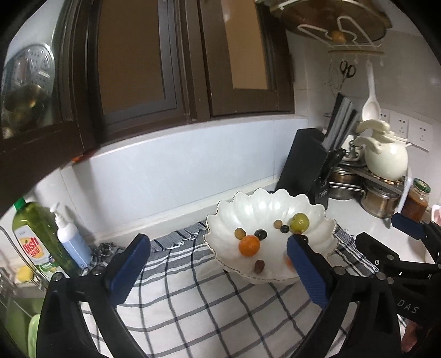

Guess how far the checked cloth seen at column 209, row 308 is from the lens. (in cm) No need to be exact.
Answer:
24 cm.
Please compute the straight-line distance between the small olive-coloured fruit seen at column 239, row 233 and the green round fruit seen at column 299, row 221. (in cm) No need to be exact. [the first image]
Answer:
14 cm.
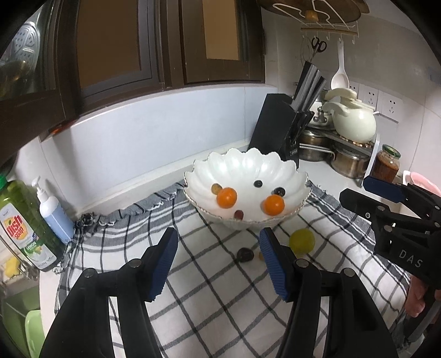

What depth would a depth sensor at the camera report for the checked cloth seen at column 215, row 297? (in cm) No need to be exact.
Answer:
22 cm.
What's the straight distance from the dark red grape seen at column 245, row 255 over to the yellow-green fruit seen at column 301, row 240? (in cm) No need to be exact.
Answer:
10 cm.
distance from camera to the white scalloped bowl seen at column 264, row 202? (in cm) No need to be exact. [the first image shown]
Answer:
45 cm.
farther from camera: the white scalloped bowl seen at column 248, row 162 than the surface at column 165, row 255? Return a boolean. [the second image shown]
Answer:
True
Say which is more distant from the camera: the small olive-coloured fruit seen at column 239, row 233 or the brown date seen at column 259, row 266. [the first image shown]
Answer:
The small olive-coloured fruit.
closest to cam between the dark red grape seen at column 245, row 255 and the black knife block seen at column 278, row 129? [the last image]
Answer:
The dark red grape.
